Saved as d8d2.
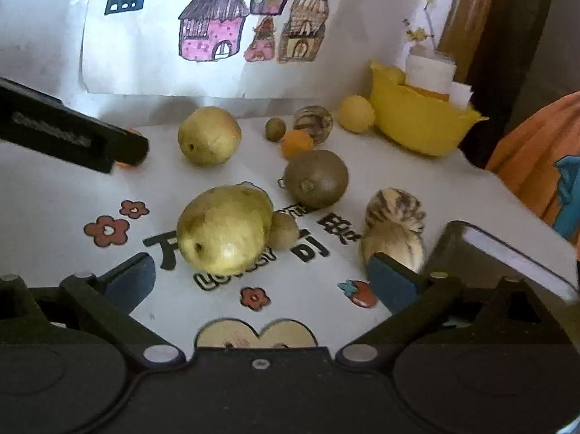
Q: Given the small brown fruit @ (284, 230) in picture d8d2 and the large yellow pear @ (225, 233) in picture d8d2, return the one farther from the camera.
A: Between the large yellow pear @ (225, 233) in picture d8d2 and the small brown fruit @ (284, 230) in picture d8d2, the one that lies farther from the camera is the small brown fruit.
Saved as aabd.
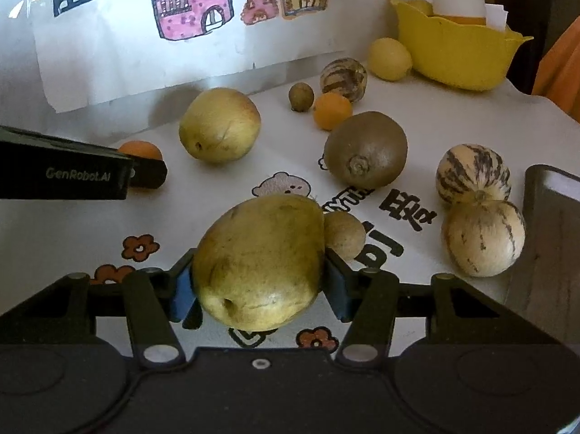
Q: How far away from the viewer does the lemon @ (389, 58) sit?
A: The lemon @ (389, 58) lies at roughly 39 centimeters from the camera.
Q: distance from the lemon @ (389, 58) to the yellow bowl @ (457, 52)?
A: Going straight from the lemon @ (389, 58) to the yellow bowl @ (457, 52) covers 9 centimeters.
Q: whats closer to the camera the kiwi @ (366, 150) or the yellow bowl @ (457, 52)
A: Measured from the camera, the closer of the kiwi @ (366, 150) and the yellow bowl @ (457, 52) is the kiwi.
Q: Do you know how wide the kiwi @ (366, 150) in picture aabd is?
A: From the image, the width of the kiwi @ (366, 150) in picture aabd is estimated at 5 centimeters.
